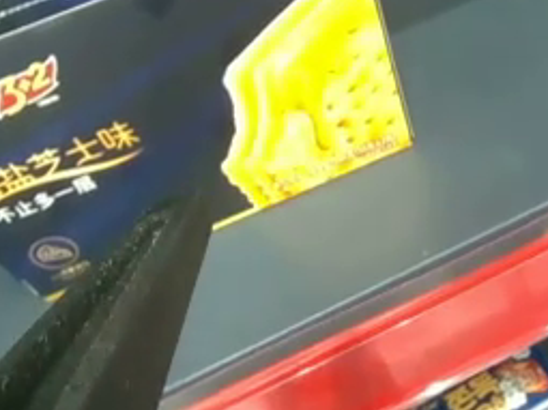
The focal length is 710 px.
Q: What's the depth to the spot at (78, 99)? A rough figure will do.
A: 24 cm
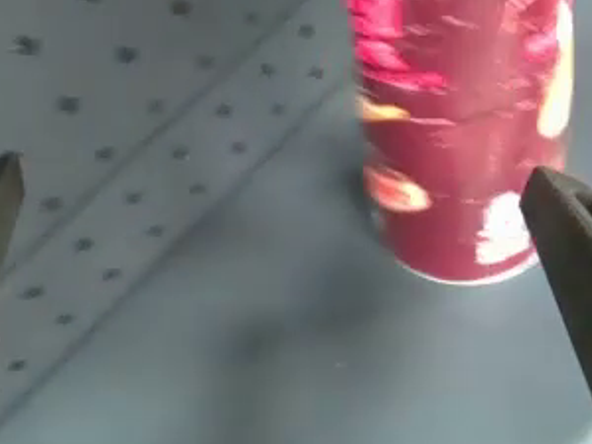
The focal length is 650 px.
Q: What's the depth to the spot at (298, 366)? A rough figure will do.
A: 23 cm
